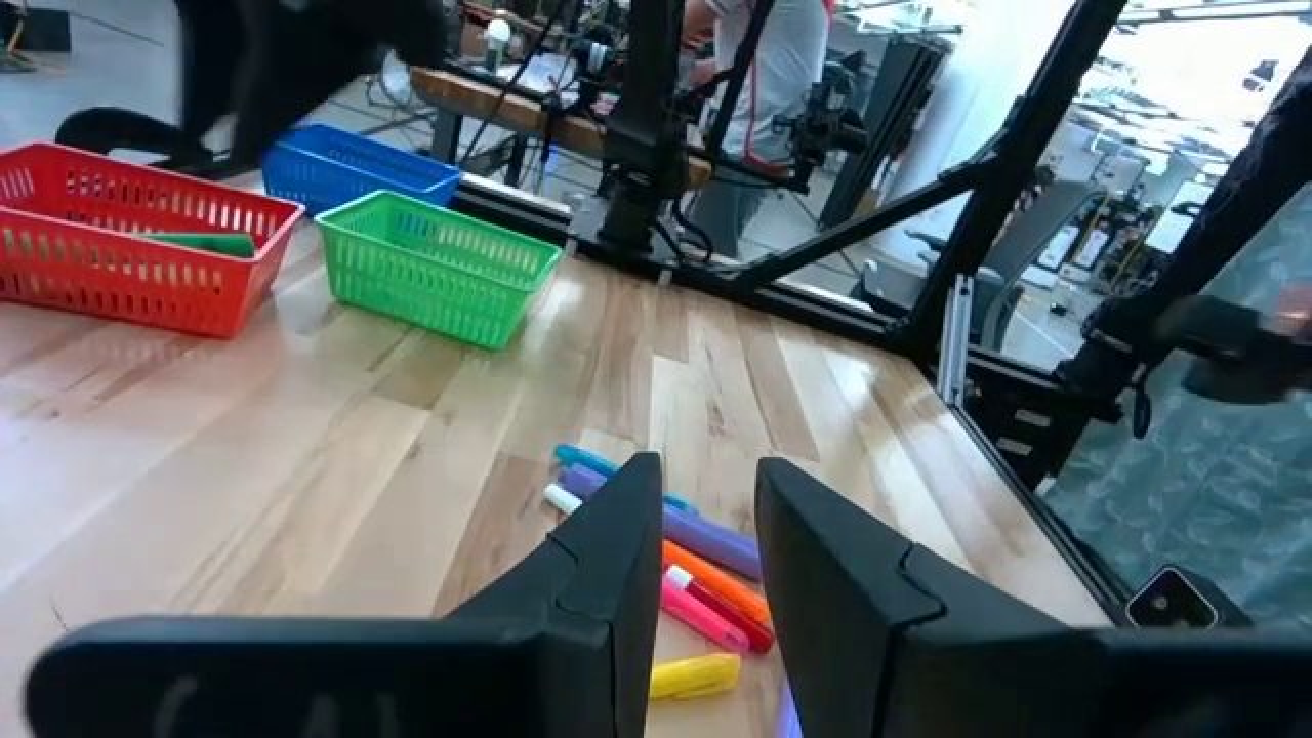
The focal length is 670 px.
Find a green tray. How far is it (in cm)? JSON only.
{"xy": [431, 267], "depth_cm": 45.1}
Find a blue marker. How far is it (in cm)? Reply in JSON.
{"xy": [570, 458], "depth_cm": 38.7}
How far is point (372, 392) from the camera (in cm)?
39.8
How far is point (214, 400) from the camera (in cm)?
34.7
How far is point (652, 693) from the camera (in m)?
0.27
